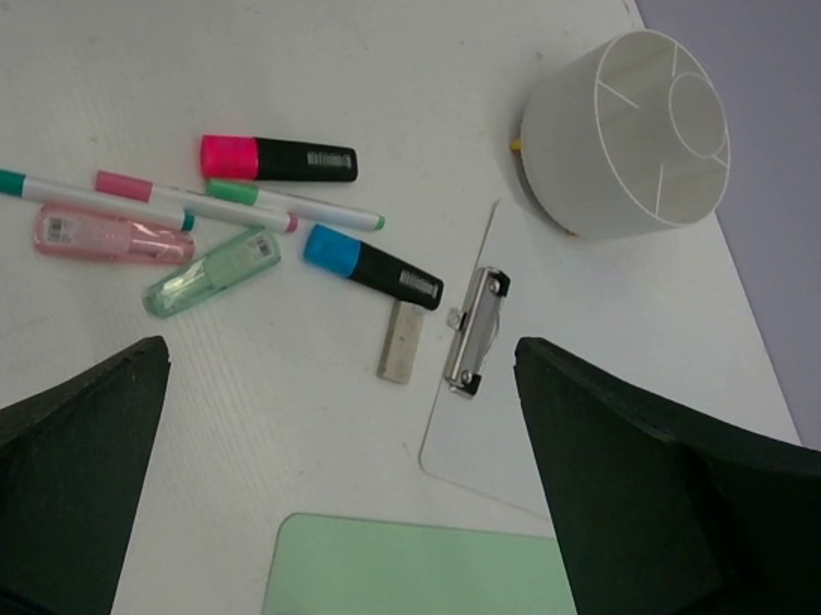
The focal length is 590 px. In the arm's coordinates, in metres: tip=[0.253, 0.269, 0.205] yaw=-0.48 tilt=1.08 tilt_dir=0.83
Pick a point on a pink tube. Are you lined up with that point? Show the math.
Pink tube: at (114, 234)
Going straight down, the gripper lands at: (177, 360)
Offset right in the image ≈ -0.039 m
Offset up in the image ≈ 0.069 m
Image right, in the arm's axes = (cos(yaw), sin(yaw)) = (cos(-0.48), sin(-0.48)) = (0.887, -0.462)
Image up, in the arm's axes = (-sin(yaw), cos(yaw)) = (0.462, 0.887)
Move = offset right × image right + offset up × image up = -0.039 × (0.887, -0.462) + 0.069 × (0.462, 0.887) = (-0.003, 0.079) m
Target = tip + move = (0.253, 0.269) + (-0.003, 0.079) = (0.250, 0.348) m
Distance to move = √((-0.003)² + 0.079²) = 0.079 m
Lined up (within 0.02 m)? 0.079 ≥ 0.02, so no
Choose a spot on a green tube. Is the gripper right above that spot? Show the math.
Green tube: at (215, 272)
Going straight down, the gripper lands at: (177, 360)
Offset right in the image ≈ 0.018 m
Offset up in the image ≈ 0.051 m
Image right, in the arm's axes = (cos(yaw), sin(yaw)) = (cos(-0.48), sin(-0.48)) = (0.887, -0.462)
Image up, in the arm's axes = (-sin(yaw), cos(yaw)) = (0.462, 0.887)
Move = offset right × image right + offset up × image up = 0.018 × (0.887, -0.462) + 0.051 × (0.462, 0.887) = (0.040, 0.037) m
Target = tip + move = (0.253, 0.269) + (0.040, 0.037) = (0.293, 0.306) m
Distance to move = √(0.040² + 0.037²) = 0.054 m
Lined up (within 0.02 m)? 0.054 ≥ 0.02, so no
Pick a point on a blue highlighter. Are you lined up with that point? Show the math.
Blue highlighter: at (375, 266)
Going straight down, the gripper lands at: (177, 360)
Offset right in the image ≈ 0.123 m
Offset up in the image ≈ 0.062 m
Image right, in the arm's axes = (cos(yaw), sin(yaw)) = (cos(-0.48), sin(-0.48)) = (0.887, -0.462)
Image up, in the arm's axes = (-sin(yaw), cos(yaw)) = (0.462, 0.887)
Move = offset right × image right + offset up × image up = 0.123 × (0.887, -0.462) + 0.062 × (0.462, 0.887) = (0.138, -0.002) m
Target = tip + move = (0.253, 0.269) + (0.138, -0.002) = (0.391, 0.267) m
Distance to move = √(0.138² + (-0.002)²) = 0.138 m
Lined up (within 0.02 m)? 0.138 ≥ 0.02, so no
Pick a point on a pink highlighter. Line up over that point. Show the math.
Pink highlighter: at (276, 159)
Going straight down, the gripper lands at: (177, 360)
Offset right in the image ≈ 0.053 m
Offset up in the image ≈ 0.124 m
Image right, in the arm's axes = (cos(yaw), sin(yaw)) = (cos(-0.48), sin(-0.48)) = (0.887, -0.462)
Image up, in the arm's axes = (-sin(yaw), cos(yaw)) = (0.462, 0.887)
Move = offset right × image right + offset up × image up = 0.053 × (0.887, -0.462) + 0.124 × (0.462, 0.887) = (0.104, 0.086) m
Target = tip + move = (0.253, 0.269) + (0.104, 0.086) = (0.357, 0.355) m
Distance to move = √(0.104² + 0.086²) = 0.135 m
Lined up before moving (within 0.02 m)? 0.135 ≥ 0.02, so no
